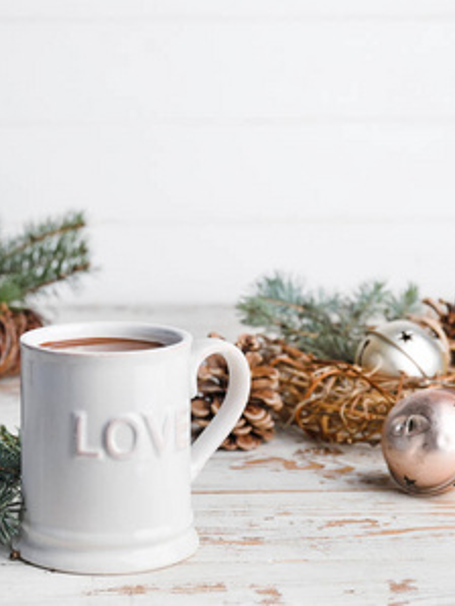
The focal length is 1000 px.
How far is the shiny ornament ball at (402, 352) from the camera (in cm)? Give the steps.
Endpoints: (358, 347), (449, 356)
Actual size ≈ 8.6 cm
Apparent size = √((449 − 358)² + (356 − 347)²) = 91 px
Depth = focal length × actual size / apparent size = 1000 × 8.6 / 91 = 94.5 cm
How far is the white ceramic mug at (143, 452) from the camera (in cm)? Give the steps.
Endpoints: (132, 322), (132, 573)
Actual size ≈ 15.4 cm
Apparent size = 573 − 322 = 251 px
Depth = focal length × actual size / apparent size = 1000 × 15.4 / 251 = 61.4 cm
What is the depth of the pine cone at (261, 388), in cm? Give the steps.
Endpoints: (243, 334), (243, 451)
Actual size ≈ 10.3 cm
Apparent size = 451 − 334 = 117 px
Depth = focal length × actual size / apparent size = 1000 × 10.3 / 117 = 88.0 cm
